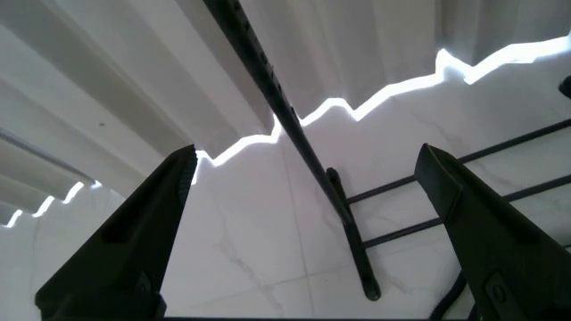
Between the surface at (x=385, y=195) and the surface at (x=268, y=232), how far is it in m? ~0.374m
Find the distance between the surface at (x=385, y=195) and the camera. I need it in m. ~0.851m
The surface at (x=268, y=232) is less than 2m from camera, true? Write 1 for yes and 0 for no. 1
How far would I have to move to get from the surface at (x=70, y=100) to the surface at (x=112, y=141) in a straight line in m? ~0.192m
